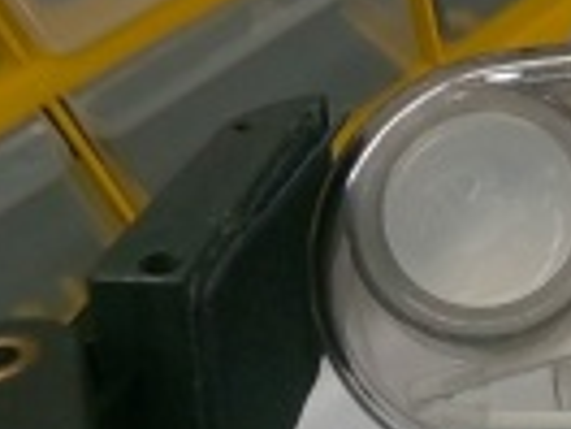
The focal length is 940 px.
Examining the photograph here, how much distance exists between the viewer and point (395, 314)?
0.248ft

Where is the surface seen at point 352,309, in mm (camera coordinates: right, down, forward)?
(6, 8, 78)

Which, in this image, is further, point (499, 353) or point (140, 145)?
point (140, 145)

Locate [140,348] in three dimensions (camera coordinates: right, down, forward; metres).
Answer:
(-0.009, 0.009, 0.072)

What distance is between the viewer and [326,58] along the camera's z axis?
322 mm

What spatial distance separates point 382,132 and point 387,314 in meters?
0.015

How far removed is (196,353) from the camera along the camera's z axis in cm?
7.0

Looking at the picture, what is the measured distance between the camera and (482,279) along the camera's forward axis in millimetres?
74

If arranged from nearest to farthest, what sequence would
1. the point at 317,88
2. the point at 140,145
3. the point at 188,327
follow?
the point at 188,327 → the point at 140,145 → the point at 317,88

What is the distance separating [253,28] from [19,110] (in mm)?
65

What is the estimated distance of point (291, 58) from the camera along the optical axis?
12.31 inches

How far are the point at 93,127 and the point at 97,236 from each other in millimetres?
48

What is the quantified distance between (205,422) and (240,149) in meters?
0.026

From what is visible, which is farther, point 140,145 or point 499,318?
point 140,145

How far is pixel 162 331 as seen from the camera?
0.070 metres

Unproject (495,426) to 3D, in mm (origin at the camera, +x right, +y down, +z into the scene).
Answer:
(16, 17, 74)

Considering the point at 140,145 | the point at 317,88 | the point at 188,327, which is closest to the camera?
the point at 188,327

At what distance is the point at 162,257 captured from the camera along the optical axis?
73mm

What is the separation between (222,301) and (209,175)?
0.016 meters

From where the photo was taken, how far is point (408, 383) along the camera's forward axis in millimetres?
76

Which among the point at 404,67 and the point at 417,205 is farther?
the point at 404,67

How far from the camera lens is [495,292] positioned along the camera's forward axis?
7.3cm
